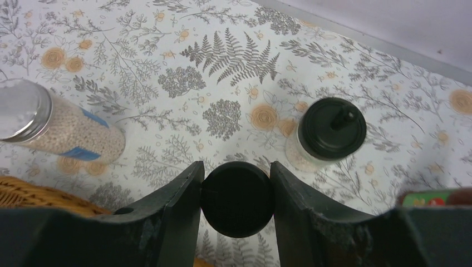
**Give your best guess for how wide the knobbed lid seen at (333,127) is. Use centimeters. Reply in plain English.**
The estimated width of the knobbed lid seen at (333,127) is 5.9 centimeters.

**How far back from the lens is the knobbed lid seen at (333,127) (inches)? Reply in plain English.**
The knobbed lid seen at (333,127) is at a depth of 8.9 inches.

